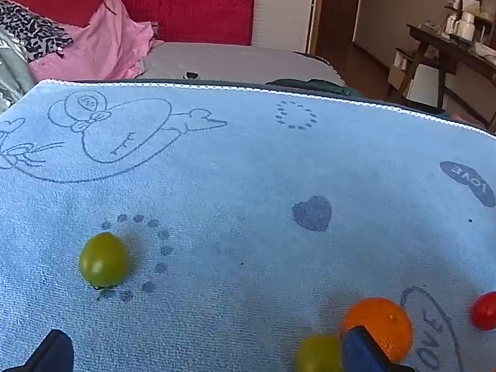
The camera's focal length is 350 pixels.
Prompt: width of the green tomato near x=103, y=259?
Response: 2.9 cm

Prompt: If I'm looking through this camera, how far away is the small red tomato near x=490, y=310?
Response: 16.3 cm

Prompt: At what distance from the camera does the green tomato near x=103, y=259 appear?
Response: 17.6 cm

